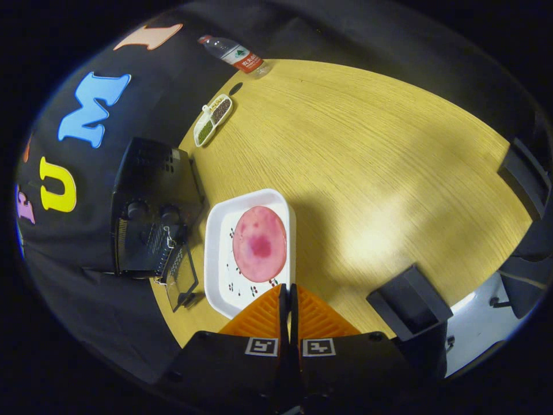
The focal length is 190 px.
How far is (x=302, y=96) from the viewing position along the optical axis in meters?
0.258

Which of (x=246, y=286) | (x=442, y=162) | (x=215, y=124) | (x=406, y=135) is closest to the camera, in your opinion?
(x=442, y=162)

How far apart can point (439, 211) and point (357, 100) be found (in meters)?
0.185

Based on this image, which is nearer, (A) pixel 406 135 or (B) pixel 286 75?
(A) pixel 406 135

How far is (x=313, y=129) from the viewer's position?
8.69 inches

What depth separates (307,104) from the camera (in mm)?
244

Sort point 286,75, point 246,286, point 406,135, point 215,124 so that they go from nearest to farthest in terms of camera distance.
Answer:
point 406,135 < point 246,286 < point 286,75 < point 215,124

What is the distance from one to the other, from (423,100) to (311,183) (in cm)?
18.1

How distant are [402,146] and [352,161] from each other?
0.055 meters

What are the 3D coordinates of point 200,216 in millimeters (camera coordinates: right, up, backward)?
(-160, -21, -369)

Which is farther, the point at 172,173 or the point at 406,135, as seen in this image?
the point at 172,173

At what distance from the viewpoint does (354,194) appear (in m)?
0.161

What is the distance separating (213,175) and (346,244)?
0.318 meters

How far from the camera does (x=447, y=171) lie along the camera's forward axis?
0.335ft

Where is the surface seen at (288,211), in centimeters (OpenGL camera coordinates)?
(1.0, -0.3, -15.0)

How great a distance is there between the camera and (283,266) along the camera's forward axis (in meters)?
0.154

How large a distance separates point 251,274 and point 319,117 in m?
0.237

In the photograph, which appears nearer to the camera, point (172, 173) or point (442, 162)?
point (442, 162)

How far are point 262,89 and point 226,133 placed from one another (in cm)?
14.7

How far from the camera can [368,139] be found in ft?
0.530

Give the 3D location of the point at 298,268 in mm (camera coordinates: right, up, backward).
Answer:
(22, -74, -185)

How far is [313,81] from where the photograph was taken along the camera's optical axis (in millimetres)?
253

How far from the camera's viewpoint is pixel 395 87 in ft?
0.472
